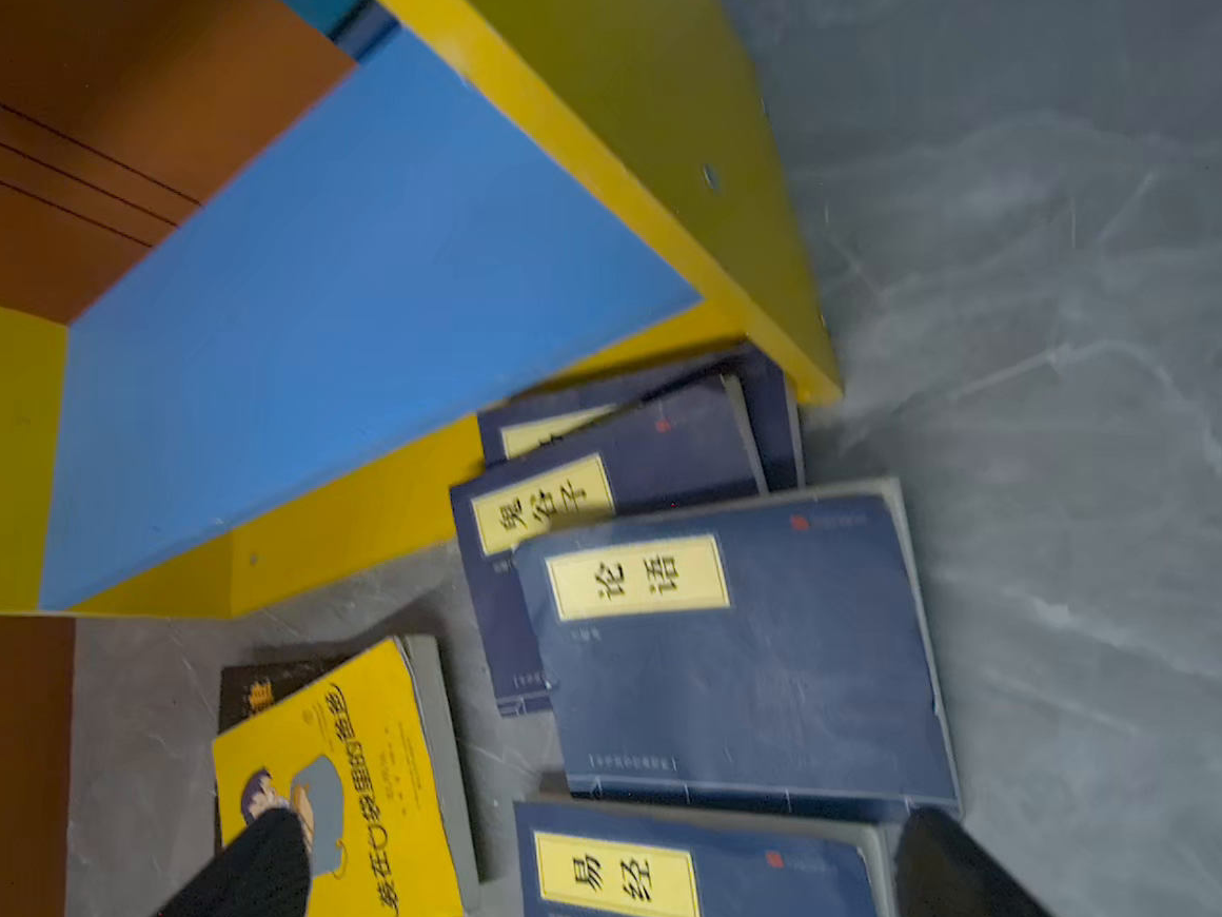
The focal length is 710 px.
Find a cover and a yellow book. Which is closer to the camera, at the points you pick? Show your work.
Cover: pixel (729, 627), depth ~ 31.8 cm
Yellow book: pixel (350, 755), depth ~ 43.4 cm
Depths: 31.8 < 43.4
Answer: cover
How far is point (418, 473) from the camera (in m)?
0.485
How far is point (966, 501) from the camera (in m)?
0.304
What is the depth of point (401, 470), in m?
0.494
